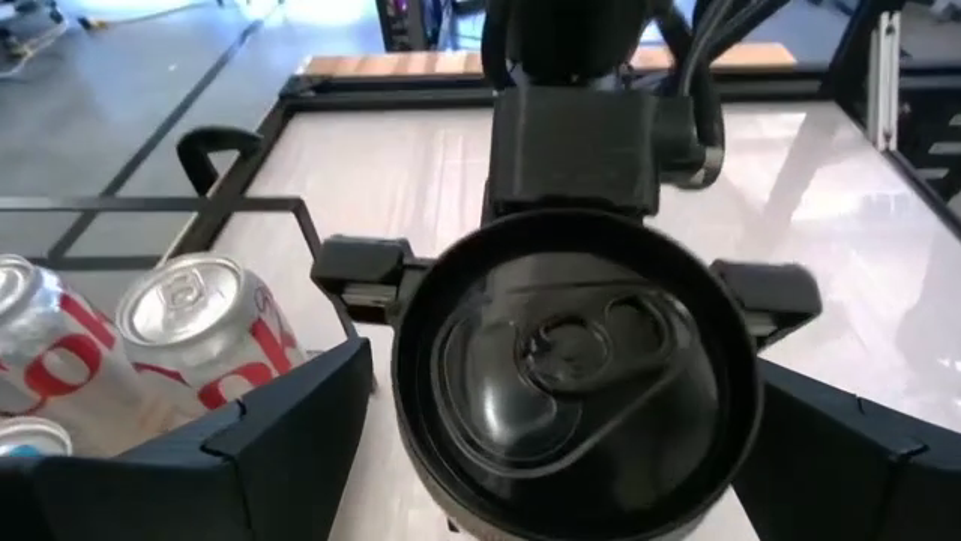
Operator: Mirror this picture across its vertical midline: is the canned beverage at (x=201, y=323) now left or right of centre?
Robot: Right
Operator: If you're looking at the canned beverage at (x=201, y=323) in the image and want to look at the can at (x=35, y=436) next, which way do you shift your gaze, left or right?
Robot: Left
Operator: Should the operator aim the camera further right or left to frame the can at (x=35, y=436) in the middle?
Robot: Left
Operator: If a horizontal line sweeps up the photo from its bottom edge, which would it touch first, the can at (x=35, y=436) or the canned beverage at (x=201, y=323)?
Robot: The can
